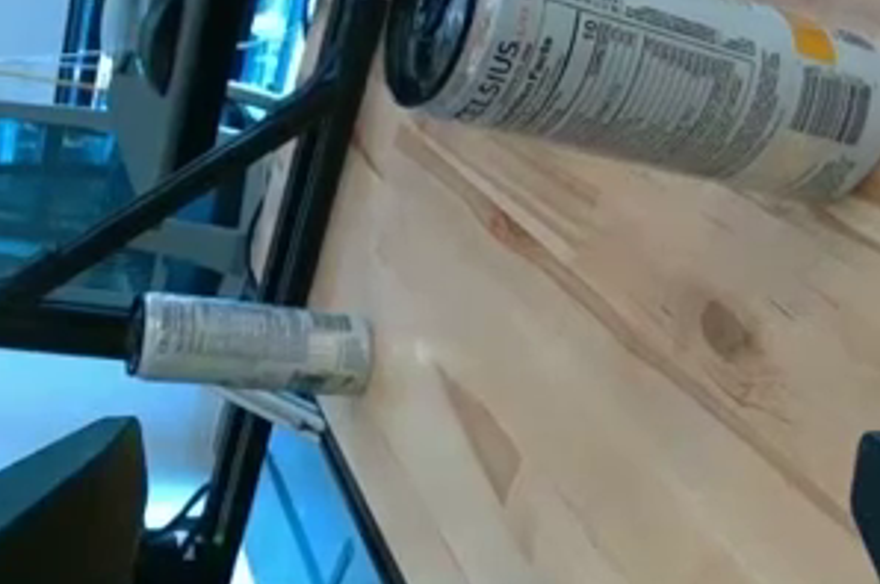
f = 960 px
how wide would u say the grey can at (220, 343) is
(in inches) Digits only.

2.3

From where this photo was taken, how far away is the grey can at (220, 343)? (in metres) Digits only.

0.634

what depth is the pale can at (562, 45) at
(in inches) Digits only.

9.8

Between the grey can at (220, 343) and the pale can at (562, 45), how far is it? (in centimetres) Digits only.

43.2

